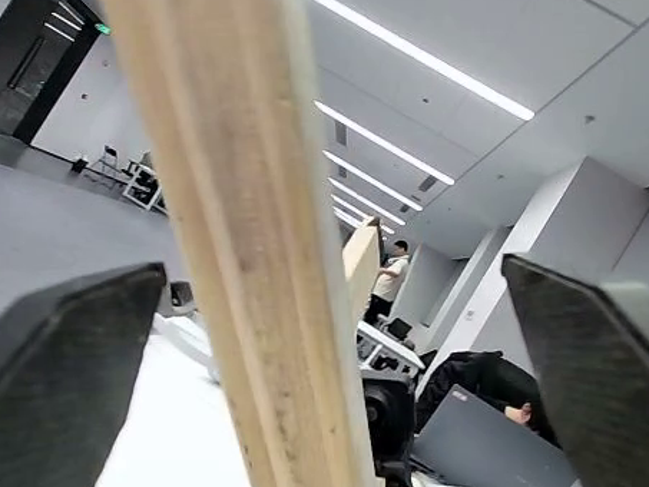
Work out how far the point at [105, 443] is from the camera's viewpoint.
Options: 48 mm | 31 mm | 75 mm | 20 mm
75 mm

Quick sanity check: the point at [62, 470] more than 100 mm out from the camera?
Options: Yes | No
No

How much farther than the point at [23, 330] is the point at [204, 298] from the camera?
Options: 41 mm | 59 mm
41 mm

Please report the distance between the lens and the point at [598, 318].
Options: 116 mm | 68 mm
68 mm

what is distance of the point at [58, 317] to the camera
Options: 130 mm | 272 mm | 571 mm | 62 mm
62 mm

